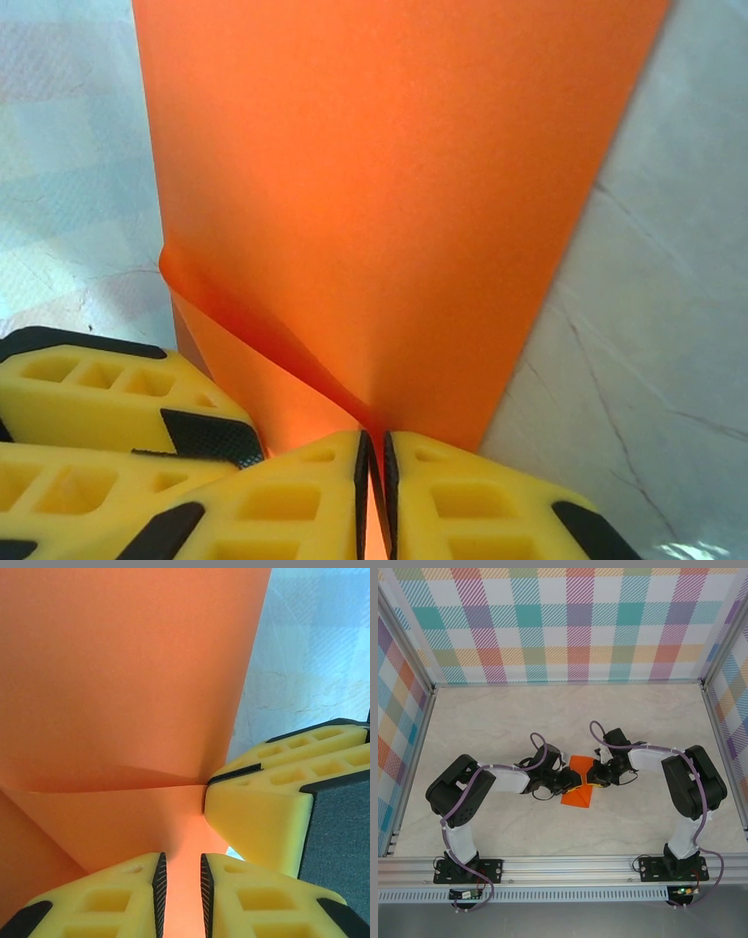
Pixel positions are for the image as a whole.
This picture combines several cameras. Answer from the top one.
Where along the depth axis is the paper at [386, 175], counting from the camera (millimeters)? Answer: 72 mm.
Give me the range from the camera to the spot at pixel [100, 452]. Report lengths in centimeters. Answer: 8.9 cm, roughly.
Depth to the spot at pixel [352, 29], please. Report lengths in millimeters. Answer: About 66 mm from the camera.
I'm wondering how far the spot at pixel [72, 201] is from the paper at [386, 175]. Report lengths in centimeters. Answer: Just about 13.2 cm.
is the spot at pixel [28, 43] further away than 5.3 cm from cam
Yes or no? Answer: yes
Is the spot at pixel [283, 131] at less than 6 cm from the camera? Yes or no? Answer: no
